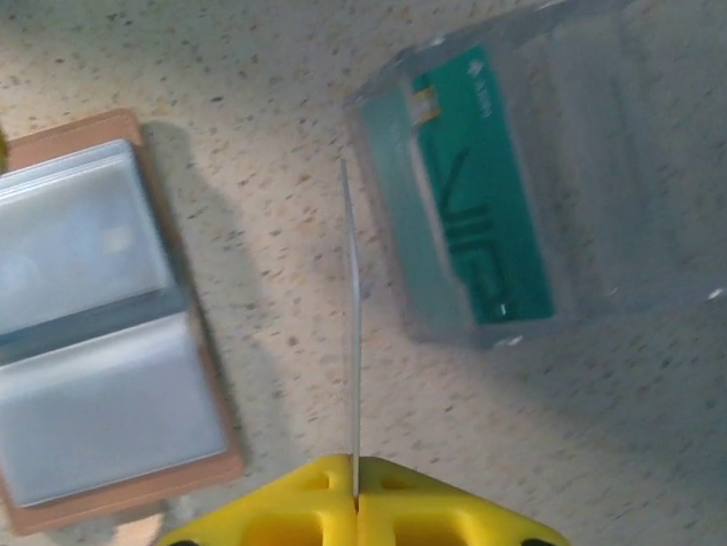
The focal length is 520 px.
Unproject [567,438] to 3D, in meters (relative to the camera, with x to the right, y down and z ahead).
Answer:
(0.090, 0.073, 0.229)

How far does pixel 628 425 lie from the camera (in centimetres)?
22.9

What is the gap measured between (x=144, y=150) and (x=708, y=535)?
0.298 metres

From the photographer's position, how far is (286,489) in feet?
0.247

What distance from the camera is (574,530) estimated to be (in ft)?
0.761

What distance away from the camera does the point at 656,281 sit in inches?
8.87

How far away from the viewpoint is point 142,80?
211mm

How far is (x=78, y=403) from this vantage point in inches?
8.21

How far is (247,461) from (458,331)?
4.21 inches

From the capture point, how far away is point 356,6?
21.3 cm

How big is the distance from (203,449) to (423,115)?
15.8 centimetres

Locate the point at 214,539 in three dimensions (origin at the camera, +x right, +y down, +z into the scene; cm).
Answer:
(-1.8, 3.3, 6.2)

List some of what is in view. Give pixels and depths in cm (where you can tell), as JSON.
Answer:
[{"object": "teal card", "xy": [483, 191], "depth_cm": 18.2}, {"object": "card holder", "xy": [68, 323], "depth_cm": 20.6}, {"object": "thin credit card", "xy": [351, 313]}, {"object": "clear plastic tray", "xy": [587, 138]}]

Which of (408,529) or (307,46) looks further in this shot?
(307,46)

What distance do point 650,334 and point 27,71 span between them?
283 millimetres

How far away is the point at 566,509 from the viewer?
23.1cm

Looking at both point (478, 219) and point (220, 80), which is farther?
point (220, 80)

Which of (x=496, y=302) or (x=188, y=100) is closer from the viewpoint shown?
(x=496, y=302)
